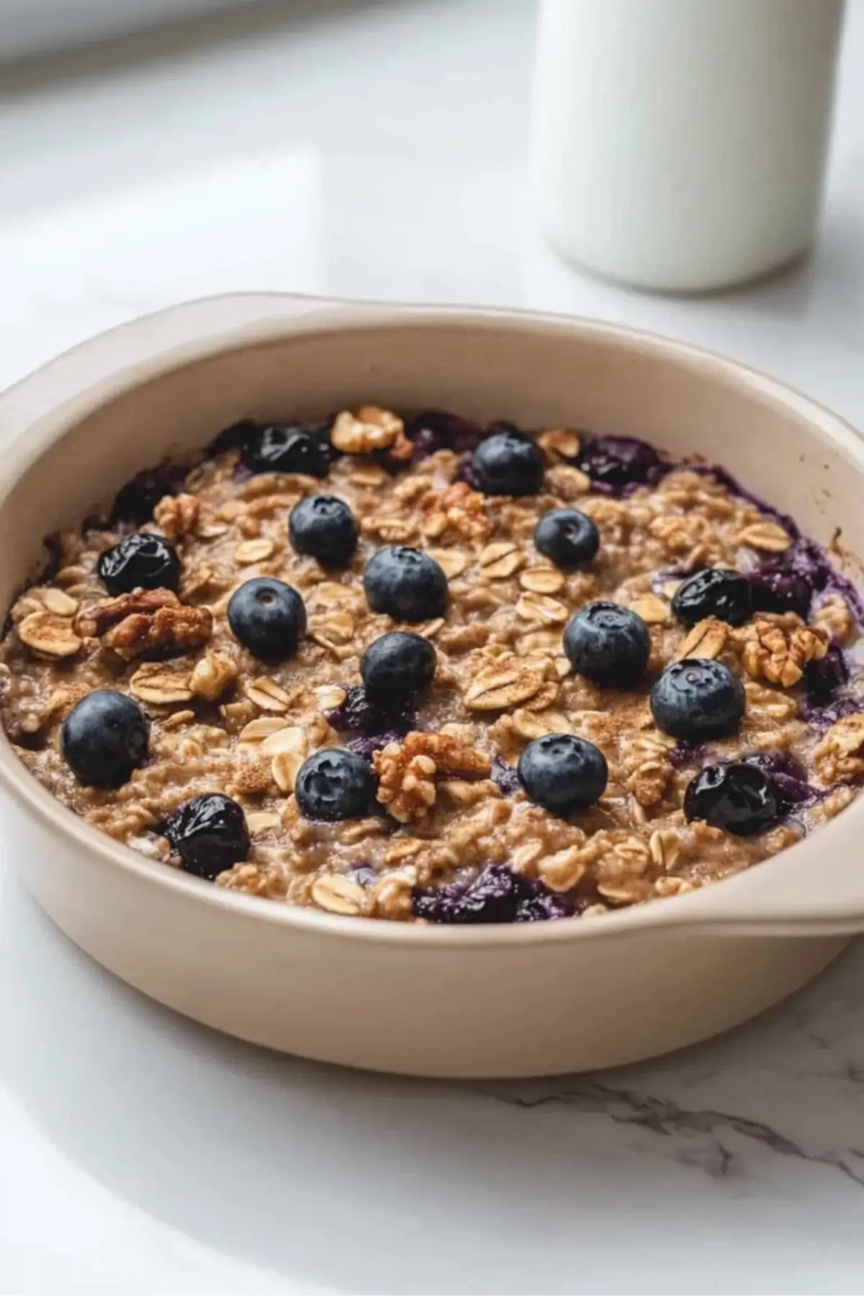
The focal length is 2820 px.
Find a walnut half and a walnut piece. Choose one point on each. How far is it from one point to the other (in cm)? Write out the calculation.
Walnut half: pixel (145, 623), depth ≈ 55.3 cm
Walnut piece: pixel (421, 771), depth ≈ 52.0 cm
Offset in the image plane ≈ 6.1 cm
Depth offset = 55.3 − 52.0 = 3.3 cm
Total distance = √(offset in the image plane² + depth offset²) = √(6.1² + 3.3²) = 6.9 cm
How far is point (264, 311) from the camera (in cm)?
60.2
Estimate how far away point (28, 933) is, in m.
0.531
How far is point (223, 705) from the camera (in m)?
0.546
